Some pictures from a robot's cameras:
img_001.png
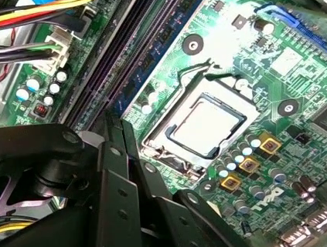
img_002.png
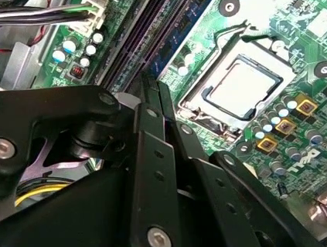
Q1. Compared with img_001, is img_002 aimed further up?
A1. no

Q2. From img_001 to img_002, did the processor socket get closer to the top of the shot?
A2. yes

